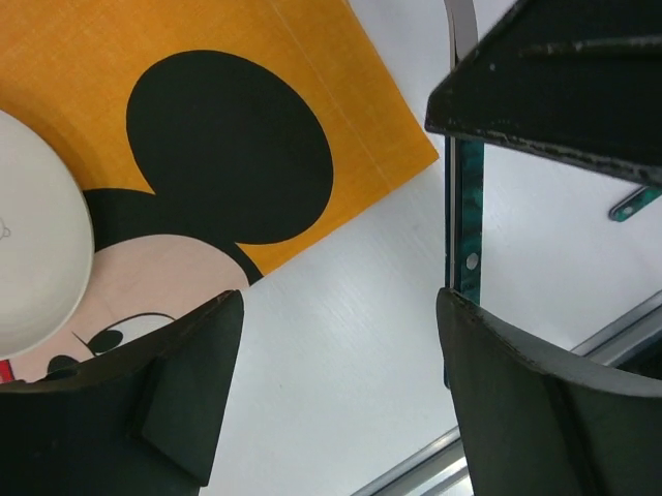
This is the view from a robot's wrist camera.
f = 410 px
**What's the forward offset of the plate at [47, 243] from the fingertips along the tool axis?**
About 4.8 inches

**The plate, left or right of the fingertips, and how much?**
Left: 9.0 inches

